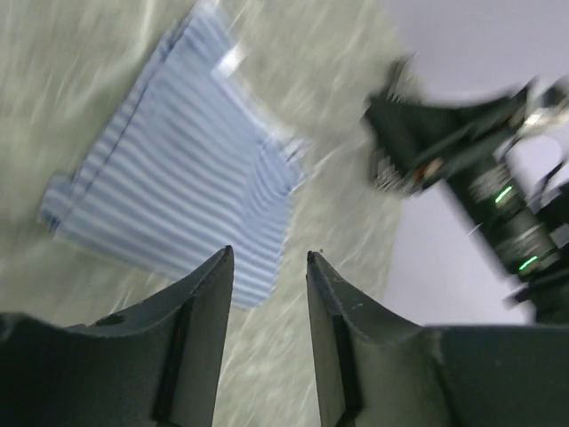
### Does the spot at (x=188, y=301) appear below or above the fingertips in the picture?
below

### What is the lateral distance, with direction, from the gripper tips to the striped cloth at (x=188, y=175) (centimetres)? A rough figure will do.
8cm to the left

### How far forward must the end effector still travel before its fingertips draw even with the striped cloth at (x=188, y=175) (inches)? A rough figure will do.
5in

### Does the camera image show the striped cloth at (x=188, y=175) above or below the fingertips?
above

